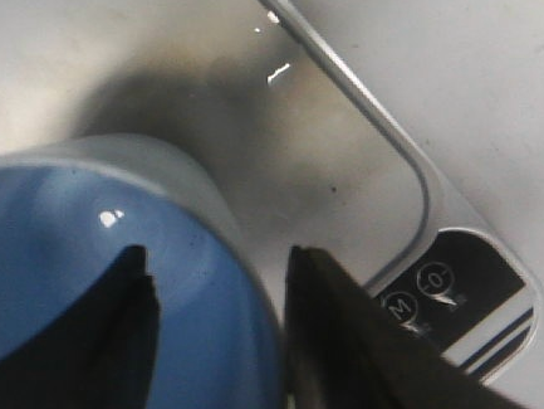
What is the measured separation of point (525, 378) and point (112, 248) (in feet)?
0.50

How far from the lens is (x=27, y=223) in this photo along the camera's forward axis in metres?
0.17

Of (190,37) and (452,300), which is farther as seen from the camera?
(452,300)

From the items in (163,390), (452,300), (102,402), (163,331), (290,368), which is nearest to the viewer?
(102,402)

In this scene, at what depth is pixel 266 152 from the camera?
171mm

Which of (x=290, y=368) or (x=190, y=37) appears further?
(x=190, y=37)

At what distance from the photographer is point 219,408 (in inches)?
5.45

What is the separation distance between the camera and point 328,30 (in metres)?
0.20

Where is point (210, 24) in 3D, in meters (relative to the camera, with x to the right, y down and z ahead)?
(-0.016, -0.048, 0.162)

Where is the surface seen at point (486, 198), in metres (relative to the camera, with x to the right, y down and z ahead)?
(0.072, -0.002, 0.215)

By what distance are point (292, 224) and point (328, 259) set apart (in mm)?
59

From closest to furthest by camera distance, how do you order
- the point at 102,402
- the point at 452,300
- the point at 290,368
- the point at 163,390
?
1. the point at 102,402
2. the point at 290,368
3. the point at 163,390
4. the point at 452,300

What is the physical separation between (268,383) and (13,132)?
9.6 cm

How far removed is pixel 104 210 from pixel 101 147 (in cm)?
2.7

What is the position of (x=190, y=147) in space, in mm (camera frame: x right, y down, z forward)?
(-23, -16, 169)

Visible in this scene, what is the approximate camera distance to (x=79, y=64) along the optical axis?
16.2 cm

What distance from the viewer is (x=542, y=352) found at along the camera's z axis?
22.9cm

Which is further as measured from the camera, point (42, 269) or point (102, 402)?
point (42, 269)

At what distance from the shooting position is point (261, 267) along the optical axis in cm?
17.9

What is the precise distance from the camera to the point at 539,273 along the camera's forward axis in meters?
0.22

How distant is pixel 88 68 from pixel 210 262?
0.07 m

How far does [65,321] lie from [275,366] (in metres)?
0.06

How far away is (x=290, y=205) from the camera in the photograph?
17.5 cm
